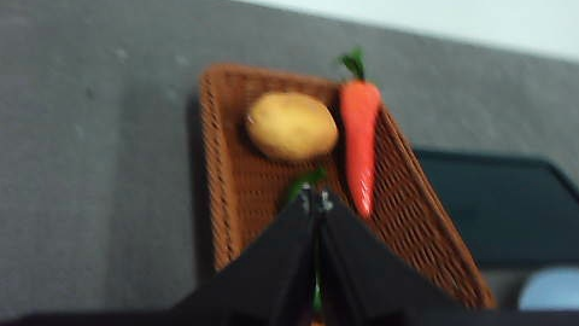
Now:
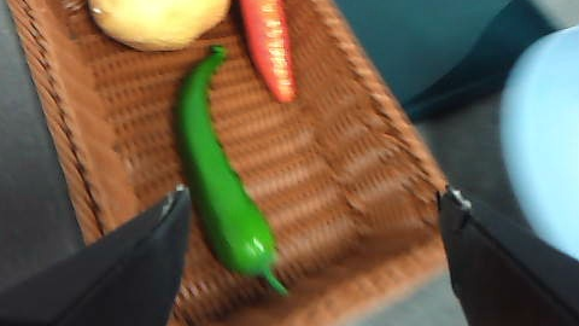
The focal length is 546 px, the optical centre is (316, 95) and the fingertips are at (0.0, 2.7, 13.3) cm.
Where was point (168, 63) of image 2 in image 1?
[283, 170]
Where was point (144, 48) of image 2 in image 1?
[270, 156]
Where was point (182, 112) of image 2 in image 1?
[285, 202]
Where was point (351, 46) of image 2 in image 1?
[424, 181]
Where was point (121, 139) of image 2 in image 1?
[241, 207]
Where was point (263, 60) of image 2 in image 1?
[353, 181]
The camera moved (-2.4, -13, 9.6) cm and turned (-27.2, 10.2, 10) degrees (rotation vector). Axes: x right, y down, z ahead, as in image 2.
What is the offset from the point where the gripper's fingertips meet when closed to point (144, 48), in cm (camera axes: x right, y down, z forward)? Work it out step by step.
In image 1: (270, 156)
Lens distortion: small
With the camera's turn undone = (270, 156) rotated by (27.2, -10.2, -10) degrees = (150, -97)
Shift in y = -97 − 48 = -145 px
Pixels from centre = -97 − 95 = -192 px
Depth = (focal length × move down − pixels from centre × move ahead) / shift = (546 × (-13) − (-192) × 9.6) / (-145) = (-7098 − (-1843.2)) / (-145) = -5254.8 / (-145) = 36.2 cm
Right of the camera = (x − centre x) × depth / focal length = (144 − 316) × 36.2 / 546 = -11.4 cm
Down from the camera = (y − centre y) × depth / focal length = (48 − 95) × 36.2 / 546 = -3.1 cm
Offset = (right, down, depth) − fingertips = (-11.4, -3.1, 36.2) − (0.0, 2.7, 13.3) = (-11.4, -5.8, 22.9) cm
Is that point where the fingertips would close? no
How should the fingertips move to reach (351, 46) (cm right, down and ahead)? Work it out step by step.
In image 1: (424, 181)
Lens distortion: small
With the camera's turn undone = (424, 181) rotated by (27.2, -10.2, -10) degrees = (317, -96)
Shift in y = -96 − 46 = -142 px
Pixels from centre = -96 − 95 = -191 px
Depth = (focal length × move down − pixels from centre × move ahead) / shift = (546 × (-13) − (-191) × 9.6) / (-142) = (-7098 − (-1833.6)) / (-142) = -5264.4 / (-142) = 37.1 cm
Right of the camera = (x − centre x) × depth / focal length = (351 − 316) × 37.1 / 546 = 2.4 cm
Down from the camera = (y − centre y) × depth / focal length = (46 − 95) × 37.1 / 546 = -3.3 cm
Offset = (right, down, depth) − fingertips = (2.4, -3.3, 37.1) − (0.0, 2.7, 13.3) = (2.4, -6.0, 23.8) cm
Is that point where the fingertips would close? no
